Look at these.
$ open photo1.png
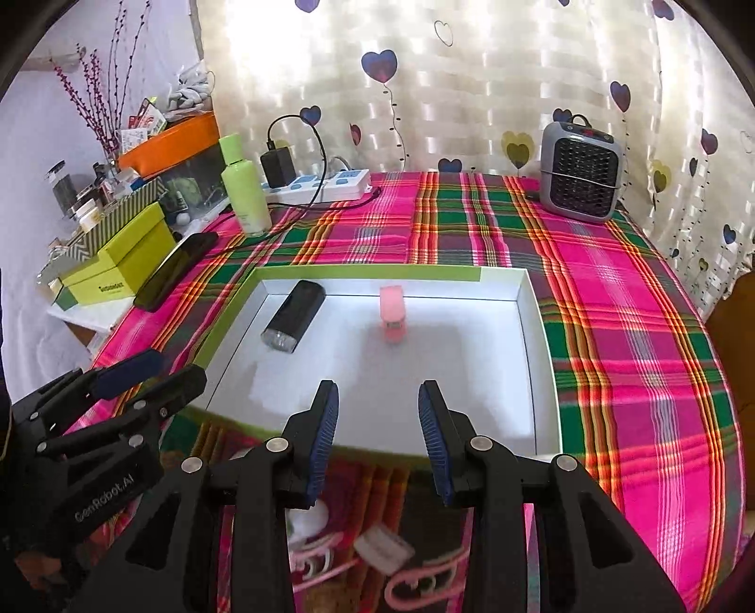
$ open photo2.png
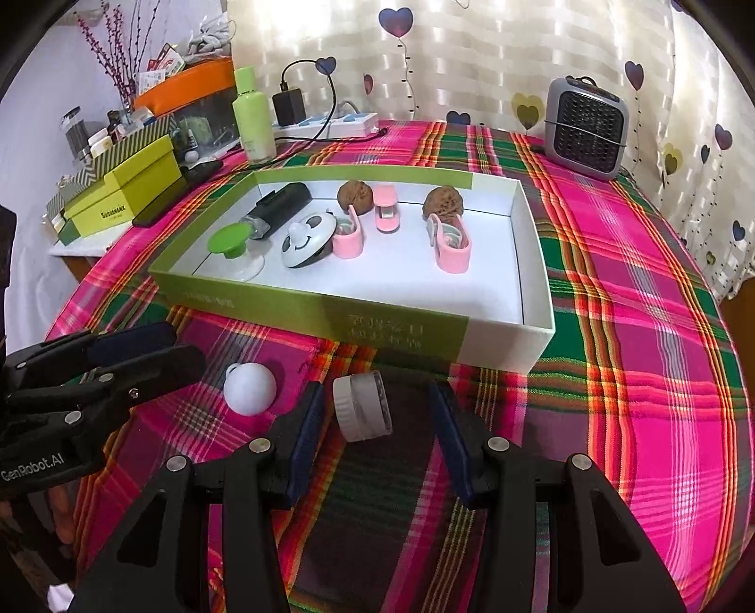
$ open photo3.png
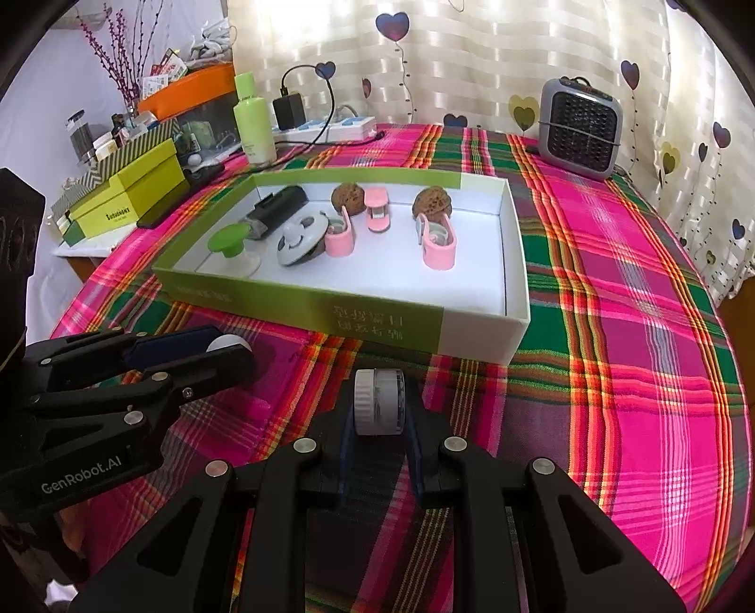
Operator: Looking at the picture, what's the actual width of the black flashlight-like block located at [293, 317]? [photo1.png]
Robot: about 2.9 cm
